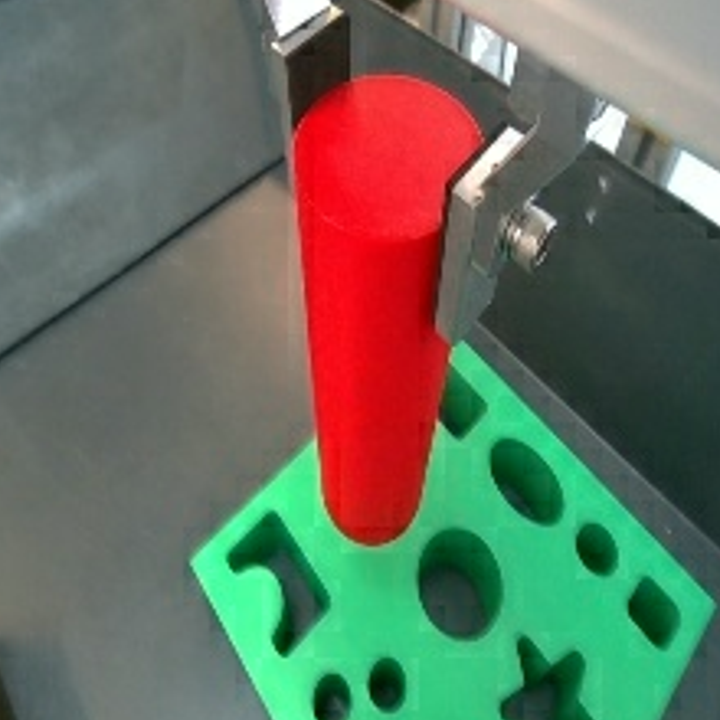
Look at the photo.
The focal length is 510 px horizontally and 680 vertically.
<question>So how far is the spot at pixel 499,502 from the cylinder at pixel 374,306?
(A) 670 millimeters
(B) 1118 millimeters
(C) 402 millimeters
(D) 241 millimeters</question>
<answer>(D)</answer>
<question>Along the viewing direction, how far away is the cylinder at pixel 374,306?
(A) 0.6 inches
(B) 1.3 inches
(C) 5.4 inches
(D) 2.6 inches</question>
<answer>(C)</answer>
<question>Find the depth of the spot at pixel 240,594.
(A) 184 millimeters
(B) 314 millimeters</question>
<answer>(B)</answer>
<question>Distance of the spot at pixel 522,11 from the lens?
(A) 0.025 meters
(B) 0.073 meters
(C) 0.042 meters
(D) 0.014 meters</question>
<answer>(B)</answer>
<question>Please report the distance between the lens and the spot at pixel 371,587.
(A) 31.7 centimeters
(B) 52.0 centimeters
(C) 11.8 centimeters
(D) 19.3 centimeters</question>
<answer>(A)</answer>
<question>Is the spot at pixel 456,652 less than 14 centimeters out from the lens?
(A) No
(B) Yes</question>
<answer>(A)</answer>
